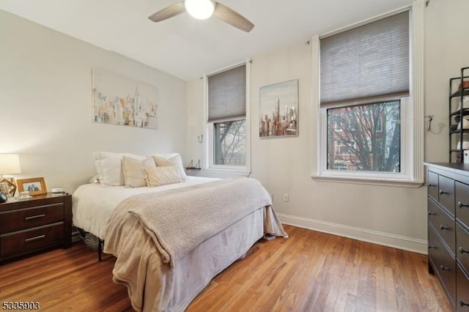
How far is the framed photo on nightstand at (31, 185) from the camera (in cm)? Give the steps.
Edges: (17, 188), (45, 185)
Real size ≈ 31.6 cm
Size in the image = √((45 - 17)² + (188 - 185)²) = 28 px
Focal length ≈ 200 px
Depth = focal length × real size / size in the image = 200 × 31.6 / 28 = 225.7 cm
